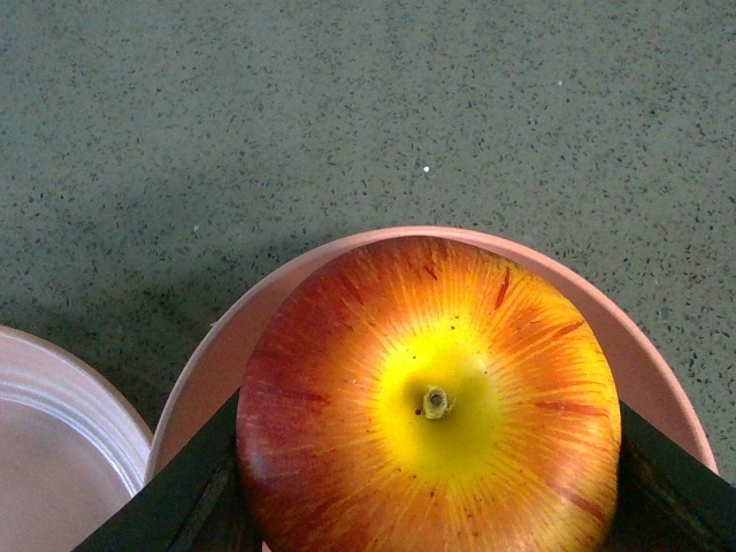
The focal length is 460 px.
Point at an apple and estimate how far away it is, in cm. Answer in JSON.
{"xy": [428, 407], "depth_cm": 7.0}
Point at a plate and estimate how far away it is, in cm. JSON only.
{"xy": [75, 442], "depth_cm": 15.1}
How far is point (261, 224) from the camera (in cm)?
19.6
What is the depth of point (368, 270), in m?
0.075
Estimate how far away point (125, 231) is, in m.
0.192
